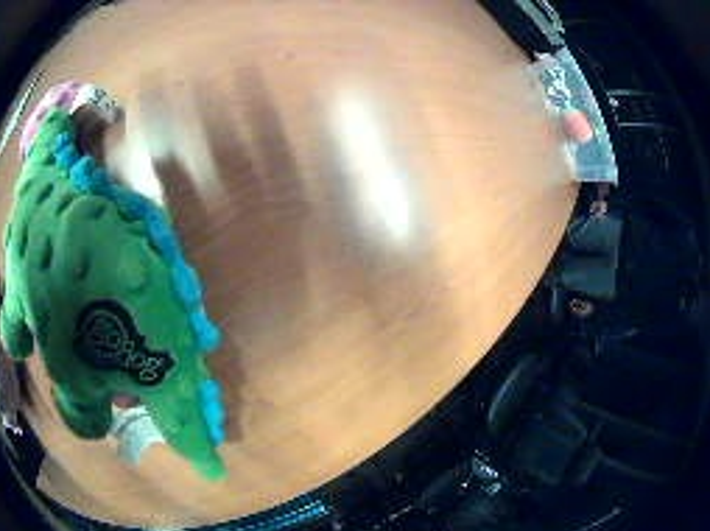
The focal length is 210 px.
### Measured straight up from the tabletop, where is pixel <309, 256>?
0.0 cm

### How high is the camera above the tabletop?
12.8 cm

